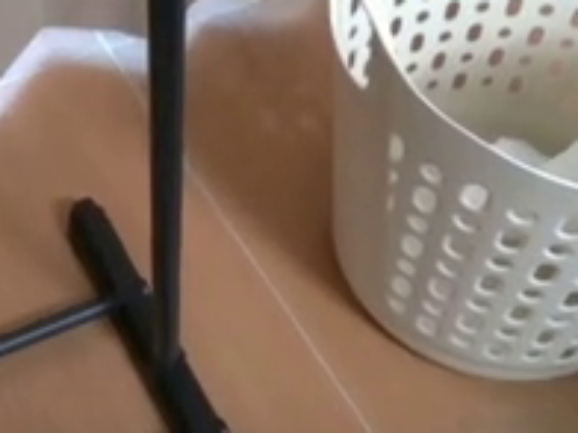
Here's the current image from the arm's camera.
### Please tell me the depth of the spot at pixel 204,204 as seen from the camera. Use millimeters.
The depth is 1013 millimeters.

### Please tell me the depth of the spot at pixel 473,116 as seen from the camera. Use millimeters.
The depth is 1073 millimeters.

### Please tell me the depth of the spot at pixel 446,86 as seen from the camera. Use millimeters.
The depth is 1032 millimeters.

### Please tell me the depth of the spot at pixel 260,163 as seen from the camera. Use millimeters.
The depth is 1058 millimeters.

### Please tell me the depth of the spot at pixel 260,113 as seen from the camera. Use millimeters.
The depth is 1109 millimeters.

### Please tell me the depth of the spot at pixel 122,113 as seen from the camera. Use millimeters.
The depth is 1084 millimeters.

